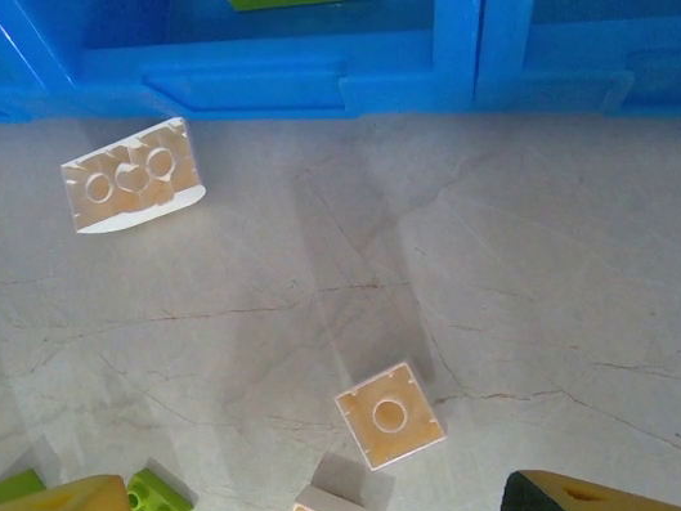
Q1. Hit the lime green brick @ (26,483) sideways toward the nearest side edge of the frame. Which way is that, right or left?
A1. left

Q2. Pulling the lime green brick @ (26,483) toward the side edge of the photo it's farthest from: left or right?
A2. right

